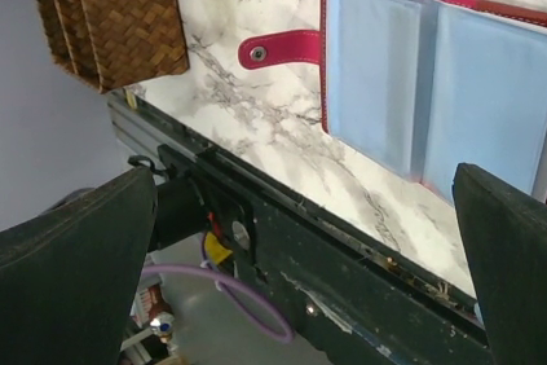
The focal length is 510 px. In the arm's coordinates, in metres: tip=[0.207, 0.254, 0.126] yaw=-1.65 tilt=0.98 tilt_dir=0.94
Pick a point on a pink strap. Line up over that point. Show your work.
Pink strap: pixel (292, 47)
Spot straight below the gripper: (500, 93)
Error right in the image: about -0.139 m
Error up in the image: about -0.013 m (measured in the arm's xy plane; from this camera angle, the point appears above the landing spot)
Image right, in the arm's axes = (cos(yaw), sin(yaw)) = (cos(-1.65), sin(-1.65)) = (-0.079, -0.997)
Image up, in the arm's axes = (-sin(yaw), cos(yaw)) = (0.997, -0.079)
Move = error right * image right + error up * image up = -0.139 * (-0.079, -0.997) + (-0.013) * (0.997, -0.079) = (-0.002, 0.140) m
New position = tip + move = (0.207, 0.254) + (-0.002, 0.140) = (0.205, 0.394) m
Distance to move = sqrt((-0.002)^2 + 0.140^2) = 0.140 m
Lined up already (within 0.02 m)? 0.140 >= 0.02, so no
